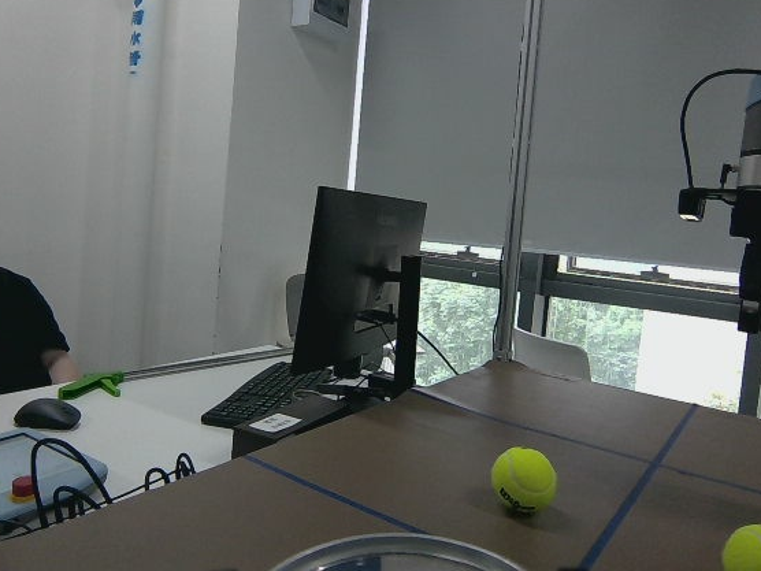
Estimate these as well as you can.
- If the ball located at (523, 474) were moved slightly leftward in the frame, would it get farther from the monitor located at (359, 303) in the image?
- No
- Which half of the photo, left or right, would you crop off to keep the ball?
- Left
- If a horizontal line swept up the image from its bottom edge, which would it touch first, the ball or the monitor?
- The ball
